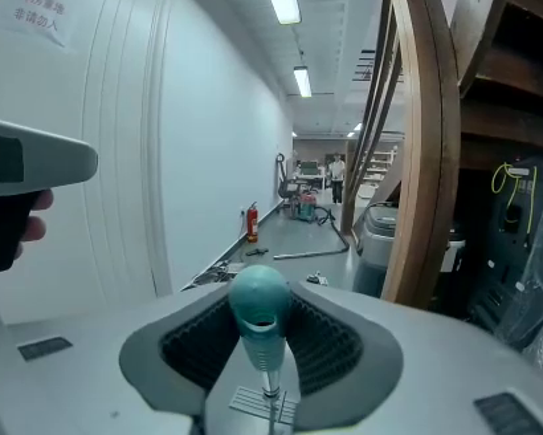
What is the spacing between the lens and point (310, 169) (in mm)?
4551

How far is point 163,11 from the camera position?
0.760 meters

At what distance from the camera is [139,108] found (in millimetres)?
888

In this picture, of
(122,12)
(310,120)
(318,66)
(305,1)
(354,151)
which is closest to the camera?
(122,12)

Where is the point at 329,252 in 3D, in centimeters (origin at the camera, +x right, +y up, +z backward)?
(76.4, -47.8, -266.3)

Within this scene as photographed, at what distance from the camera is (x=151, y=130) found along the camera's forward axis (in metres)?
0.997

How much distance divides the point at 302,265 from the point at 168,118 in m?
2.007

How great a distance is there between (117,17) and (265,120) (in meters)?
2.925

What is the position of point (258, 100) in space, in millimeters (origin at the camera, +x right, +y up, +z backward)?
(-190, 1875, -2846)

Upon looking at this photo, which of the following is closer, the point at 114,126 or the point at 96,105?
the point at 96,105

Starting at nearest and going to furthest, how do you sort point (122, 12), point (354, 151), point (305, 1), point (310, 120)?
point (122, 12)
point (305, 1)
point (354, 151)
point (310, 120)

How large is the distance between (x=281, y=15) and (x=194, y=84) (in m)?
1.188

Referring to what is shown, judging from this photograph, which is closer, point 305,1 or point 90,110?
point 90,110

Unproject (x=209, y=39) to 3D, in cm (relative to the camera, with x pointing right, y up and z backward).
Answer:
(-58.1, 167.1, -137.9)

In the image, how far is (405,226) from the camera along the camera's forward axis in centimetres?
77.7

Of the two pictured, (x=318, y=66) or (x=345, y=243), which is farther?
(x=318, y=66)

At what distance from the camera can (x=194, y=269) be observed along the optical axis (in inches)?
70.99

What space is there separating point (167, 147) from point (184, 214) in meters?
0.563

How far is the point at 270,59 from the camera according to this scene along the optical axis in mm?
2928

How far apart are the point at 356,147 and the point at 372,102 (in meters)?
0.975

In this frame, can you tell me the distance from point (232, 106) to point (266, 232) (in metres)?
2.064

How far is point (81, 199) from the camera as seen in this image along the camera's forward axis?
693mm

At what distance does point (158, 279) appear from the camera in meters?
1.276
